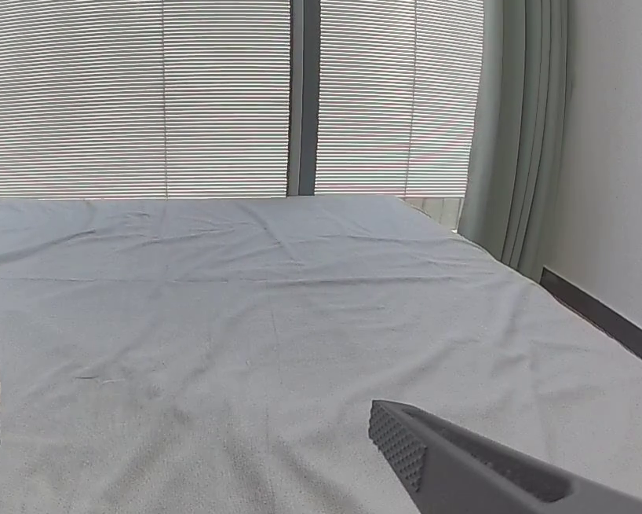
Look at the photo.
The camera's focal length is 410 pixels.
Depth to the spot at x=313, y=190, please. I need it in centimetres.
155.2 centimetres
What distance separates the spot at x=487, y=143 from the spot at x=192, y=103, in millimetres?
1160 millimetres
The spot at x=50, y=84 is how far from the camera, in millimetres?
1195 millimetres
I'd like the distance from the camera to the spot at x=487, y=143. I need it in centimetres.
159.1 centimetres
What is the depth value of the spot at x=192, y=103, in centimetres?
140.9 centimetres
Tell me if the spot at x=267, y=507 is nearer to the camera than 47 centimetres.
yep
